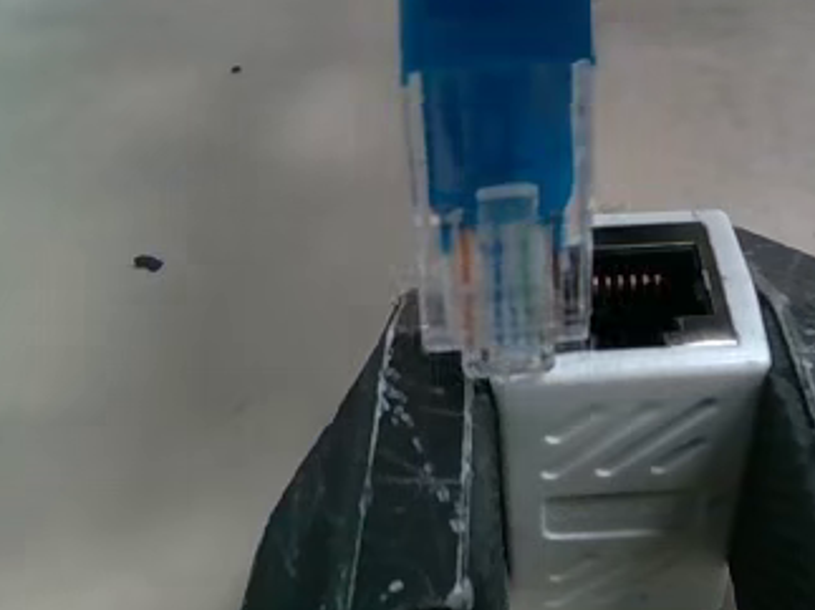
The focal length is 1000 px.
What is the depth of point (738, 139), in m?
0.132
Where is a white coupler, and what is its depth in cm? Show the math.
Position in the image: (629, 414)
Opposite edges: (499, 423), (754, 411)
Size in pixels = √((754 − 499)² + (423 − 411)²) = 255 px
True size ≈ 1.9 cm
Depth = focal length × true size ÷ size in pixels = 1000 × 1.9 ÷ 255 = 7.5 cm
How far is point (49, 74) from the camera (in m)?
0.160
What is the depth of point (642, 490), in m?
0.077
